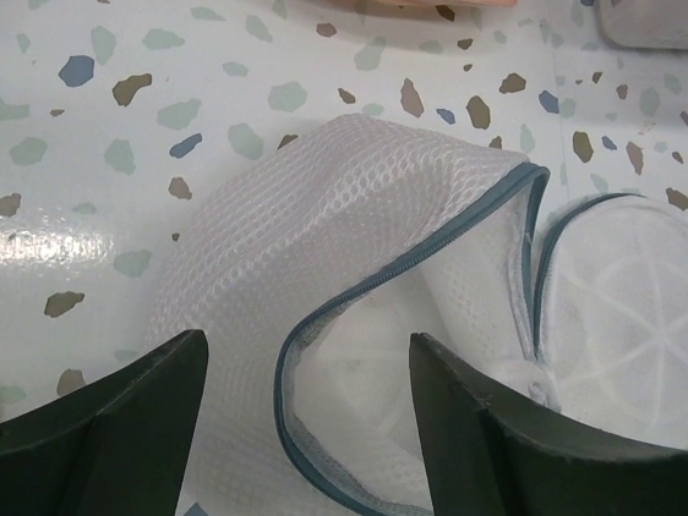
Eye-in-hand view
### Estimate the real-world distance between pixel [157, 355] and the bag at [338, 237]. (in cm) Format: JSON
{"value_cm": 9.0}

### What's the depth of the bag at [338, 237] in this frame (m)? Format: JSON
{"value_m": 0.188}

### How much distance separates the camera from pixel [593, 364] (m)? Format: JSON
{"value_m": 0.261}

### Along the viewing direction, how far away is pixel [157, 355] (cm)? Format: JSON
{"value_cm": 11.7}

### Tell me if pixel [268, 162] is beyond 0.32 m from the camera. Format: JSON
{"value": false}

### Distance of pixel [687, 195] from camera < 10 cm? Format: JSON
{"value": false}

